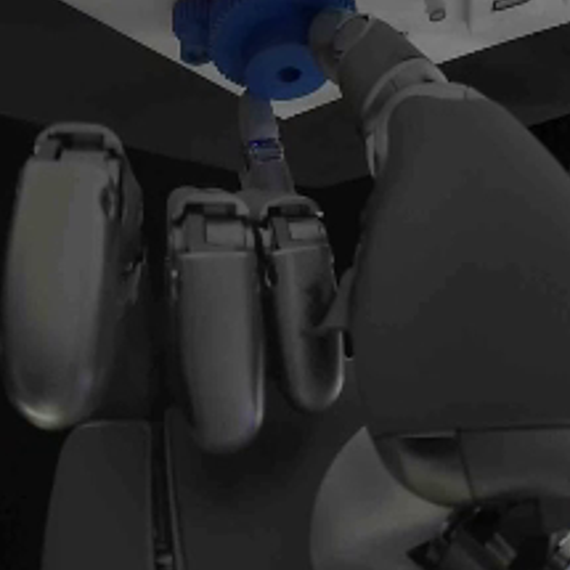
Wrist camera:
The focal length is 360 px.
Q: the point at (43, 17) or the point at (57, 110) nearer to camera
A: The point at (43, 17)
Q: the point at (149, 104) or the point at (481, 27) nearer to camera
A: The point at (481, 27)
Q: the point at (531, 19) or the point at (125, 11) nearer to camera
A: The point at (125, 11)
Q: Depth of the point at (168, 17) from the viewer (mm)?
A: Approximately 141 millimeters
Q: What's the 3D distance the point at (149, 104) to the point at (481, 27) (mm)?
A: Approximately 225 millimeters
